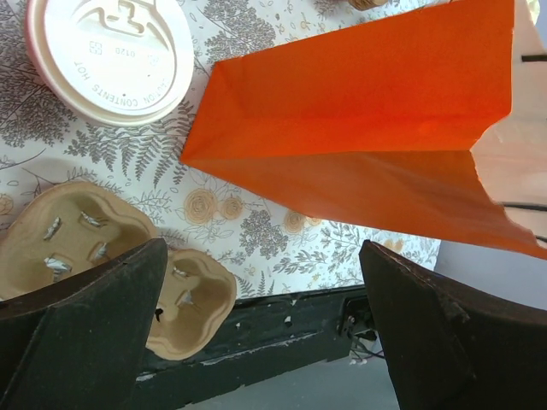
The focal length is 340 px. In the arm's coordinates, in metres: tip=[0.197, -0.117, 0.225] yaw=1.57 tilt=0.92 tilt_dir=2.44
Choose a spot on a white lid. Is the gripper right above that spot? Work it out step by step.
White lid: at (114, 59)
Going straight down, the gripper lands at: (118, 189)
Offset right in the picture ≈ -0.028 m
Offset up in the picture ≈ 0.090 m
Picture right, in the arm's axes = (cos(yaw), sin(yaw)) = (cos(1.57), sin(1.57)) = (0.001, 1.000)
Picture up, in the arm's axes = (-sin(yaw), cos(yaw)) = (-1.000, 0.001)
Move = offset right × picture right + offset up × picture up = -0.028 × (0.001, 1.000) + 0.090 × (-1.000, 0.001) = (-0.090, -0.028) m
New position = tip + move = (0.197, -0.117) + (-0.090, -0.028) = (0.107, -0.145) m
Distance to move = √((-0.090)² + (-0.028)²) = 0.094 m
Lined up (within 0.02 m)? 0.094 ≥ 0.02, so no
